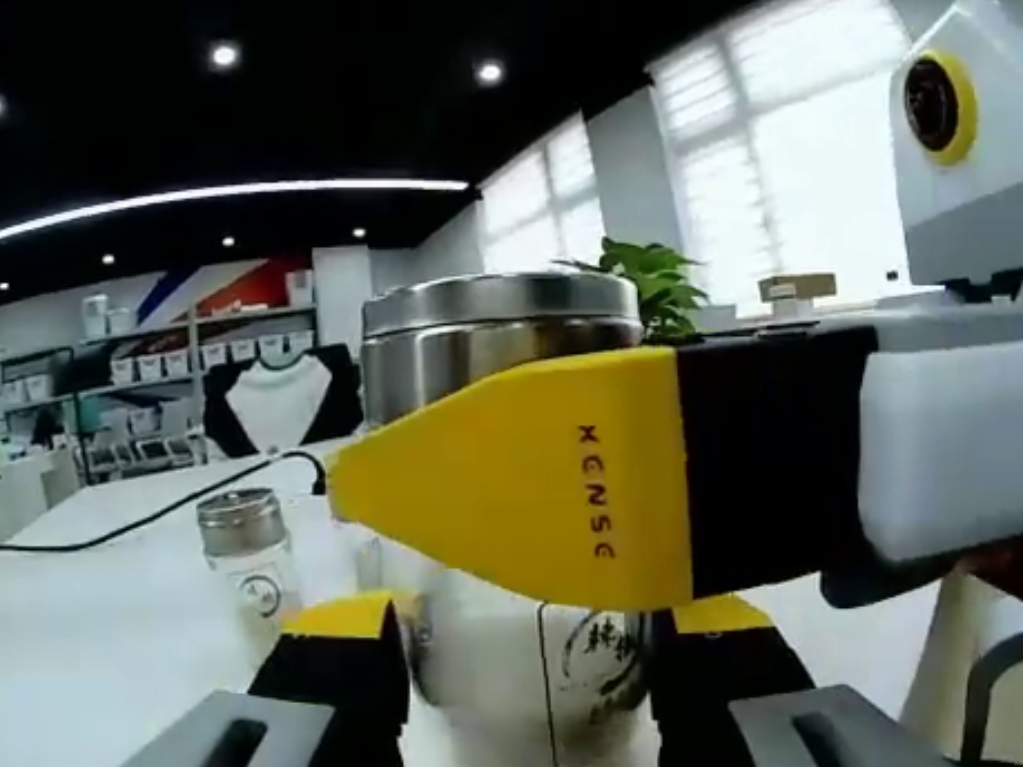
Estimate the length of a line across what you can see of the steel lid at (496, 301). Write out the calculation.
Physical span ≈ 4.7 cm
Opposite edges: (364, 310), (634, 292)
Span in the image = √((634 − 364)² + (310 − 292)²) = 271 px
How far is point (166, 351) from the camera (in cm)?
377.3
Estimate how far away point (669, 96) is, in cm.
243.0
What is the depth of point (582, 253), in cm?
334.9
